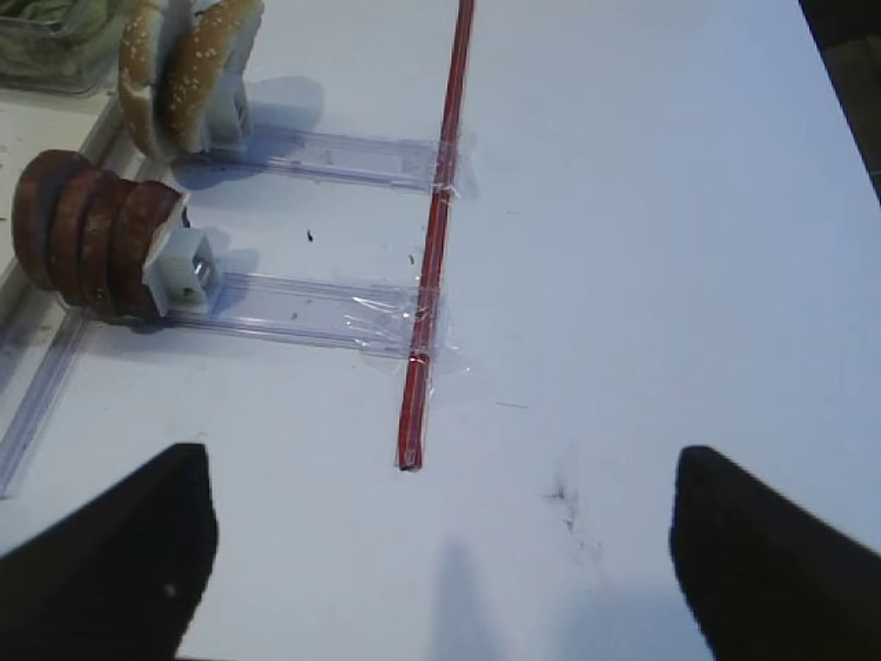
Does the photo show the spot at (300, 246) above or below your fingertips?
above
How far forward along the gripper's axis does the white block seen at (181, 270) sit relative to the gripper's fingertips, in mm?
190
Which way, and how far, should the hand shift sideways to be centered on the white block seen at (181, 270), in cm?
11.7 left
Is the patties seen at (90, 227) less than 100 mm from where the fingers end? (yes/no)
no
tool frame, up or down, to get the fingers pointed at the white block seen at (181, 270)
down
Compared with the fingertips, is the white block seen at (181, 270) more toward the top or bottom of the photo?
top
